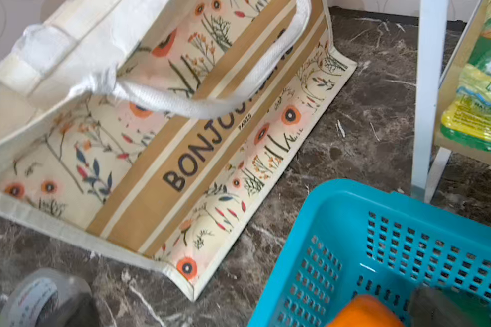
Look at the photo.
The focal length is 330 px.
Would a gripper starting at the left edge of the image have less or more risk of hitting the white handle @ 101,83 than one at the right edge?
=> more
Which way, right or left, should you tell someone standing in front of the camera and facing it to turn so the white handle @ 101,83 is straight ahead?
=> right
